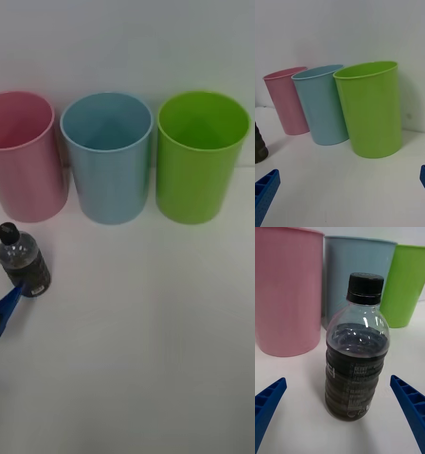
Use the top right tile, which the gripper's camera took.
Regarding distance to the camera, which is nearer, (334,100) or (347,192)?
(347,192)

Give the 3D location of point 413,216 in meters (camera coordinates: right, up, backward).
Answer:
(0.130, -0.181, -0.325)

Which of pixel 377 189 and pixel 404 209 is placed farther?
pixel 377 189

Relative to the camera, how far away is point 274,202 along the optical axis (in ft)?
1.41

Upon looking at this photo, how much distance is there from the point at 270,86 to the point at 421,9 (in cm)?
50.0

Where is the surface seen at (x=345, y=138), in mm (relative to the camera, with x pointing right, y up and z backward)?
(16, -81, -613)

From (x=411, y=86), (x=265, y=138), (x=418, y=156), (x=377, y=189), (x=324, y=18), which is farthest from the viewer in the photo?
(x=265, y=138)

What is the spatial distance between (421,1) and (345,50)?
0.846 feet

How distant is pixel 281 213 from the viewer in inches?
15.59

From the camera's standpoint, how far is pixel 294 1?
26.07 inches

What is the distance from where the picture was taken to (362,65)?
55.5 cm

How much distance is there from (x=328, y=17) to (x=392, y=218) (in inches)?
22.37

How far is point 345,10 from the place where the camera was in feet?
1.81

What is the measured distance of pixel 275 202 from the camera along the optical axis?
16.84 inches

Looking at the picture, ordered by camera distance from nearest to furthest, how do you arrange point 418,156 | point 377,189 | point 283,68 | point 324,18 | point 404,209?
point 404,209
point 377,189
point 418,156
point 324,18
point 283,68

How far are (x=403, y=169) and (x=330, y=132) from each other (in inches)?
9.63

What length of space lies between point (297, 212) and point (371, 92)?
0.30 meters

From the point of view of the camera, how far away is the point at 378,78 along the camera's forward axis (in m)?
0.41

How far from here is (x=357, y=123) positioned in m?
0.47

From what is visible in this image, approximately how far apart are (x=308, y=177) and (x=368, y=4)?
473mm

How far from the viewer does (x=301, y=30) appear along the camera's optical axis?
2.278ft

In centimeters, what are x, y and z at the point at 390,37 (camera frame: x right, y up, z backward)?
(13.3, 20.2, -50.4)

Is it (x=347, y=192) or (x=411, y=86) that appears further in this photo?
(x=411, y=86)
